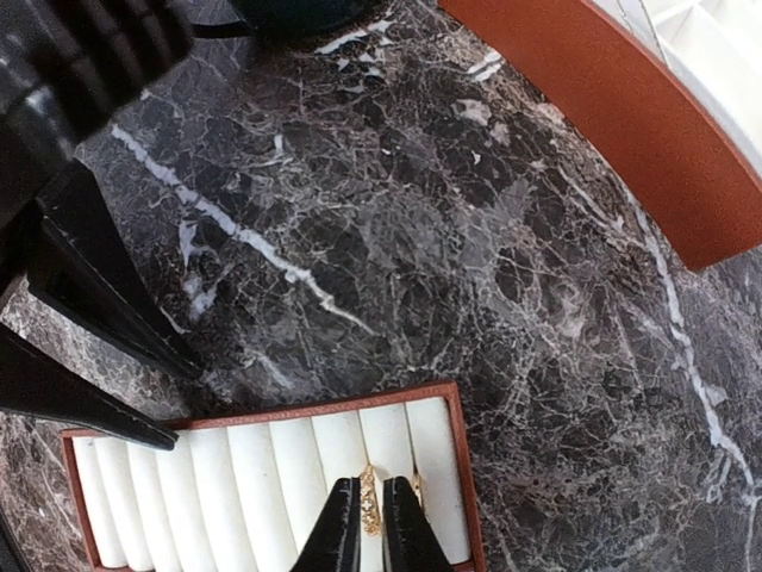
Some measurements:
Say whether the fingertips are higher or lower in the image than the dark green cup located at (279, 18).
The fingertips are lower in the image.
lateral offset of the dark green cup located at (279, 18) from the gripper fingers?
It's 4.2 cm left.
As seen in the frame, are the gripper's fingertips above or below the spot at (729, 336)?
The gripper's fingertips appear below the spot at (729, 336) in the frame.
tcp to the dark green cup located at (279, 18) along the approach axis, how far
12.9 cm from the fingertips.
